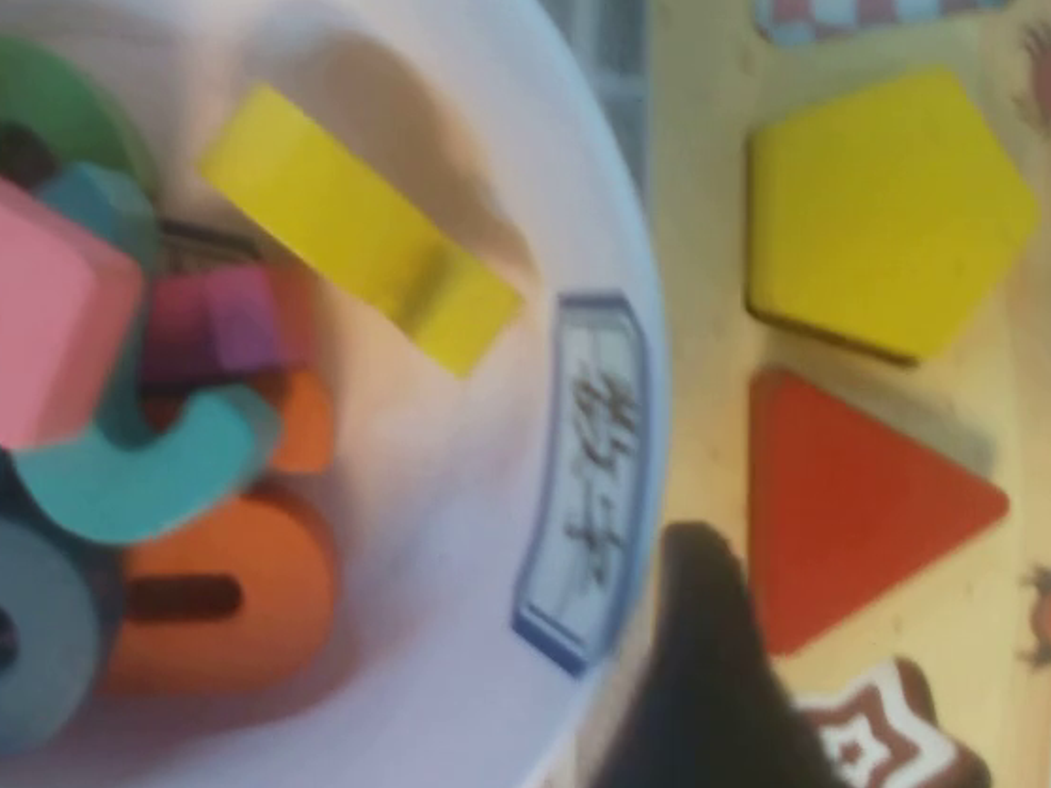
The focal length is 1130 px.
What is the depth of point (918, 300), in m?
0.14
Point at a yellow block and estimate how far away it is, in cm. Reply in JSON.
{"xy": [358, 229], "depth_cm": 12.8}
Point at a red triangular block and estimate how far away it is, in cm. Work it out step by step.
Location: (844, 506)
Edge pixels: (759, 375), (895, 585)
Size in the image = sqrt((895 - 759)^2 + (585 - 375)^2) = 250 px
True size: about 3.3 cm
Distance from the camera = focal length * true size / size in the image = 1130 * 3.3 / 250 = 14.9 cm
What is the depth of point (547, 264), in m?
0.13
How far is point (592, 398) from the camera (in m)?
0.12
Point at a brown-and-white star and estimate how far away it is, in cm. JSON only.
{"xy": [889, 758], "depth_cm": 16.0}
